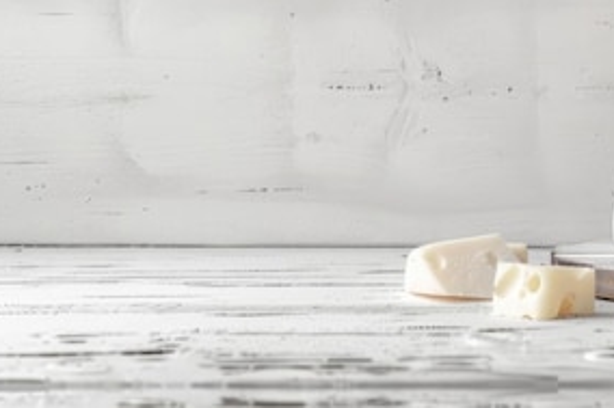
Tell me the distance from the viewpoint to the cheese slice at (459,266).
A: 4 ft B: 2 ft C: 1 ft D: 6 ft
D: 6 ft
